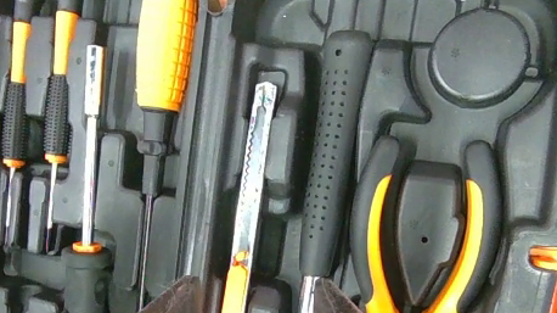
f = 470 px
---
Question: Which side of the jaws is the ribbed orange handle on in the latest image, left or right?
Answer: Left.

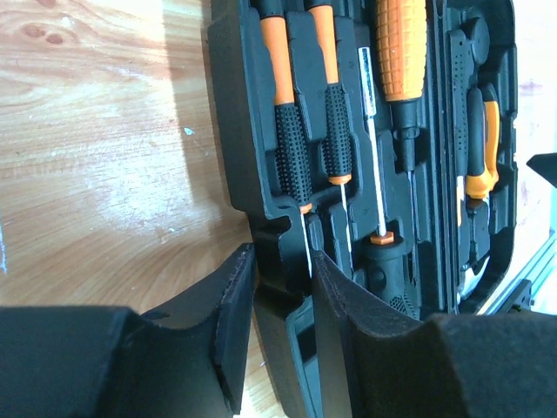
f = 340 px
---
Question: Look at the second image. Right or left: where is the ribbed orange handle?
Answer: Right.

